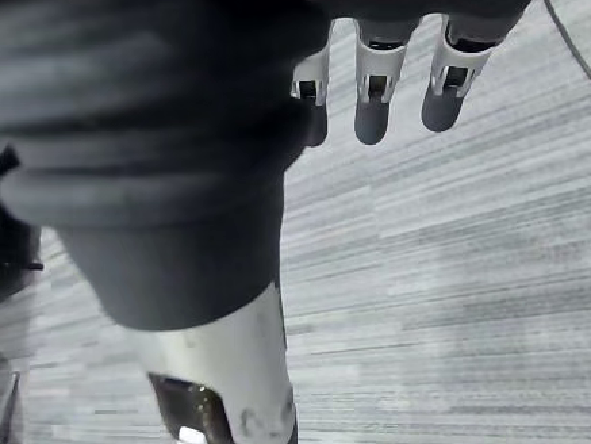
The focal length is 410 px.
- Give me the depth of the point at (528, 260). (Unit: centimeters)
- Estimated at 54.6cm.
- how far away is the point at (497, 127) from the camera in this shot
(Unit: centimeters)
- 58.6cm, roughly.
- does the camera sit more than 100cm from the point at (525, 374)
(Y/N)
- N.
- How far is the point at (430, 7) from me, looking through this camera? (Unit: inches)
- Depth: 2.9in.
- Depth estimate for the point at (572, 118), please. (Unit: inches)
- Approximately 20.7in.
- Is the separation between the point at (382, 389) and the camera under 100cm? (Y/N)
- Y.
